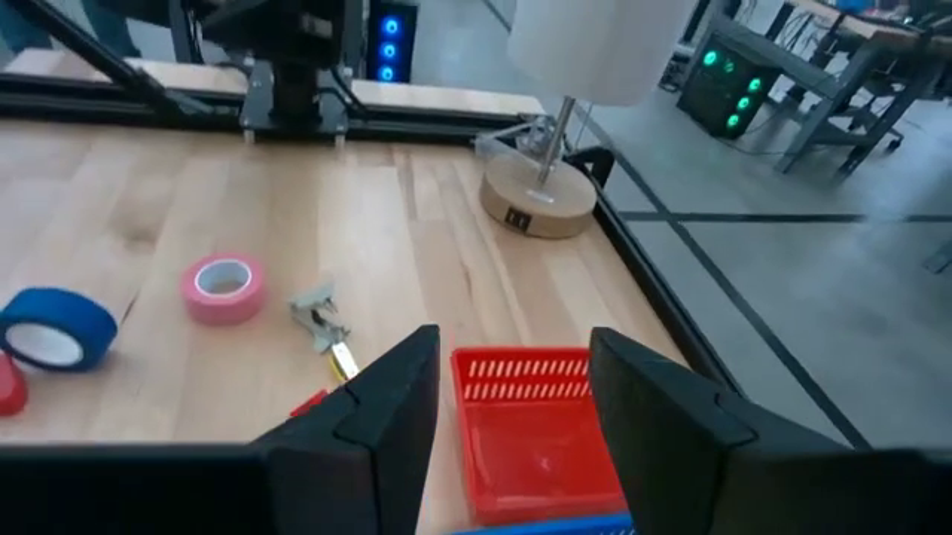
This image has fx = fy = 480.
1. From fingertips to the red basket @ column 536, row 424, what's the distance?
(A) 63.1 cm (B) 137.6 cm (C) 300.0 cm (D) 28.9 cm
(D)
2. From fingertips to the metal-clawed stapler remover @ column 317, row 315, what's the distance?
(A) 32.1 cm (B) 62.2 cm
(A)
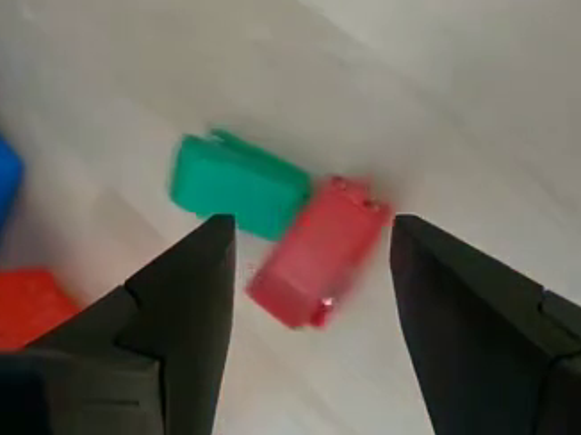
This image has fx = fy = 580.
3. From fingertips to the green block @ column 239, row 180, what's the distance?
(A) 4.6 cm (B) 2.7 cm
(A)
4. From fingertips to the small red block @ column 316, row 252, what's the distance?
(A) 2.7 cm (B) 1.4 cm
(A)
